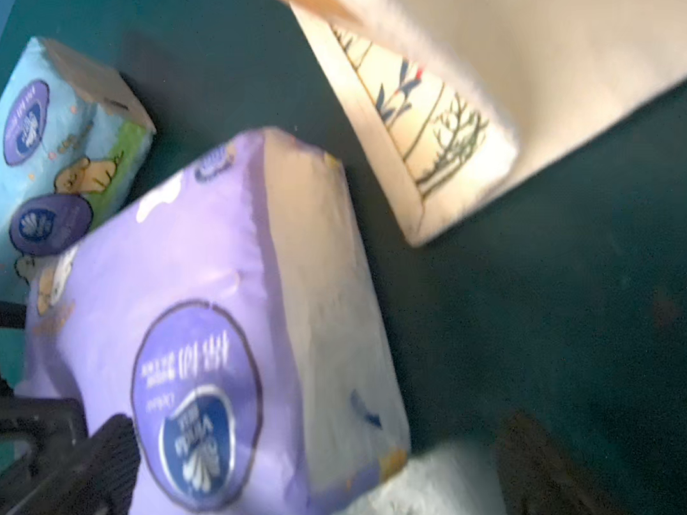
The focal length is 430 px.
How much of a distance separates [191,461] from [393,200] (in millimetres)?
95

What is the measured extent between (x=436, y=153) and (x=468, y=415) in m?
0.075

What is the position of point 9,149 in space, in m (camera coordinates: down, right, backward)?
(-0.054, -0.178, -0.209)

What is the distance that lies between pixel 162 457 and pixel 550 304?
0.111 metres

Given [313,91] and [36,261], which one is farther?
[36,261]

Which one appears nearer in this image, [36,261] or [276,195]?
[276,195]

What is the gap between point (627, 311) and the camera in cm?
11.6

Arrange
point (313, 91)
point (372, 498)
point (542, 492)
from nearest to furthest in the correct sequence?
point (542, 492), point (372, 498), point (313, 91)

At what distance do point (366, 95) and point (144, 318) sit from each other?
0.108 meters

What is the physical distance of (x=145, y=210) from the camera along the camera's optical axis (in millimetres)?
141

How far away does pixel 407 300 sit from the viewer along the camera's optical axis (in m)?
0.147

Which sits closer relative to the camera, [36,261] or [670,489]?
[670,489]

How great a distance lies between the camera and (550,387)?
123mm

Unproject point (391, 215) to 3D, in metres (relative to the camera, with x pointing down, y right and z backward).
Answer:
(-0.015, 0.016, -0.154)

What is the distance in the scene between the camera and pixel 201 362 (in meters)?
0.112

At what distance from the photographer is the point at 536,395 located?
0.409ft

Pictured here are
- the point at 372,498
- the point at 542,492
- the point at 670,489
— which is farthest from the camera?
the point at 372,498

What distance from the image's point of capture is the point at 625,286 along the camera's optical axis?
0.384ft

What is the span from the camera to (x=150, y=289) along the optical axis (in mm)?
128

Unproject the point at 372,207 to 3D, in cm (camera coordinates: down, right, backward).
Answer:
(-1.8, 1.0, -15.8)

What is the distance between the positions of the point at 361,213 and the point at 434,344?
5.0 centimetres

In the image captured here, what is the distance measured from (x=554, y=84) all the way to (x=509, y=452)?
0.091 m

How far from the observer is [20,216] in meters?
0.204
